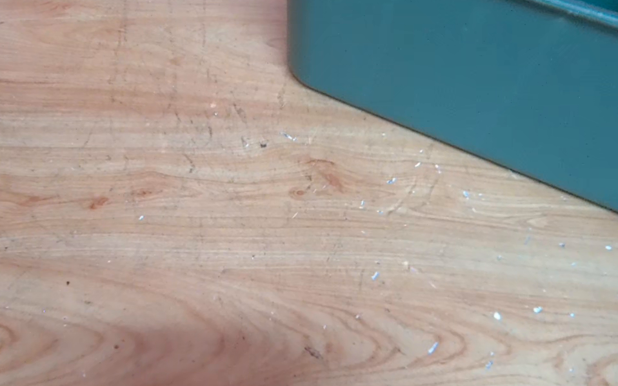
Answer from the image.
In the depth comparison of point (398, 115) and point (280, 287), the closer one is point (280, 287).
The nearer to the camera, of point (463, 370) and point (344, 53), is point (463, 370).
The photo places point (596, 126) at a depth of 204 millimetres.
